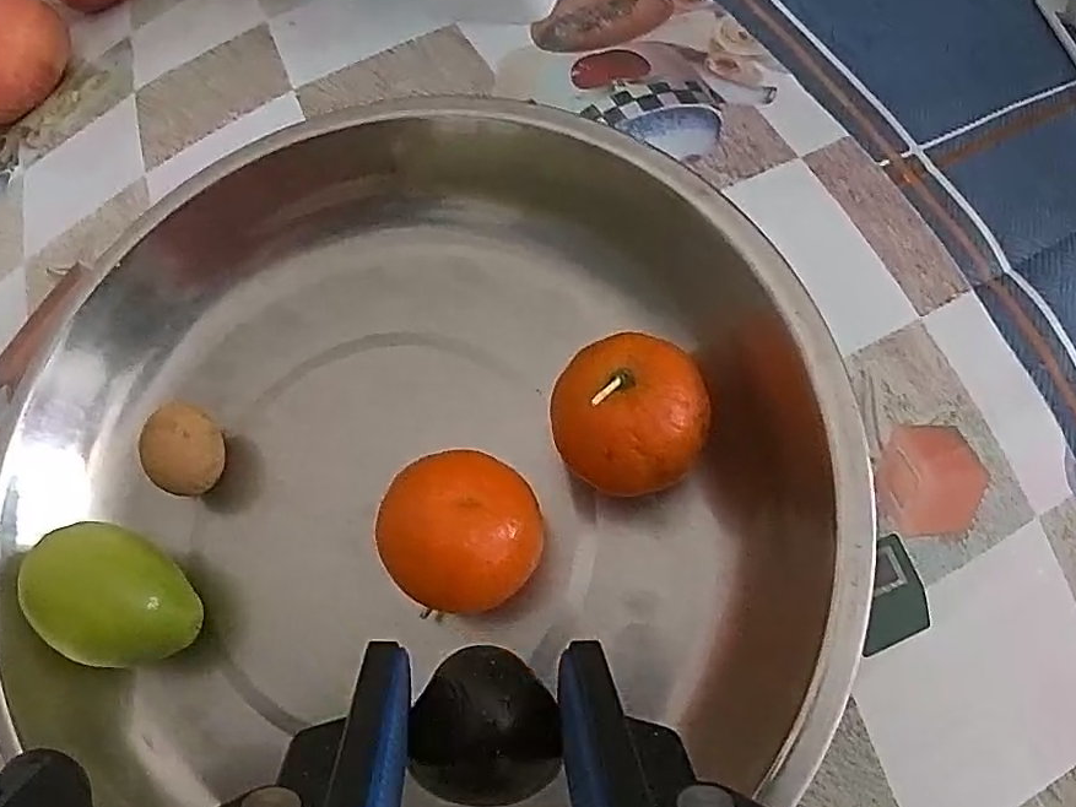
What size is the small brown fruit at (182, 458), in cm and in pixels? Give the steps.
Physical size ≈ 2.6 cm
Opposite edges: (182, 402), (182, 496)
Size in pixels = 496 - 402 = 94 px
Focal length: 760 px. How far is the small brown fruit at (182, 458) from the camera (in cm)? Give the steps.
Distance from the camera = focal length · physical size / size in pixels = 760 · 2.6 / 94 = 21.0 cm
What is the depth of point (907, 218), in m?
0.184
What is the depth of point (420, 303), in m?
0.213
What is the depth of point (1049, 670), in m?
0.142
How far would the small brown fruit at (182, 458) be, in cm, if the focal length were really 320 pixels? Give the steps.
Distance from the camera = focal length · physical size / size in pixels = 320 · 2.6 / 94 = 8.9 cm
